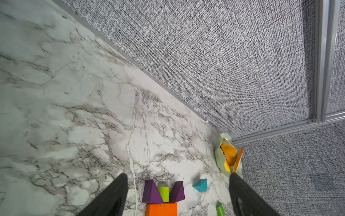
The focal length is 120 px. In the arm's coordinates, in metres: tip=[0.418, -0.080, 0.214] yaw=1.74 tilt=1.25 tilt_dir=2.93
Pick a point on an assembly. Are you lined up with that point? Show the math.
Assembly: pixel (163, 193)
Where the gripper would land if it went straight down: (88, 190)
Error right in the image ≈ 0.157 m
Error up in the image ≈ 0.000 m
Image right, in the arm's axes = (cos(yaw), sin(yaw)) = (cos(1.74), sin(1.74)) = (-0.168, 0.986)
Image up, in the arm's axes = (-sin(yaw), cos(yaw)) = (-0.986, -0.168)
Move = error right × image right + error up × image up = 0.157 × (-0.168, 0.986) + 0.000 × (-0.986, -0.168) = (-0.026, 0.155) m
New position = tip + move = (0.418, -0.080) + (-0.026, 0.155) = (0.392, 0.075) m
Length of the move = √((-0.026)² + 0.155²) = 0.157 m
Lined up (within 0.02 m)? 0.157 ≥ 0.02, so no
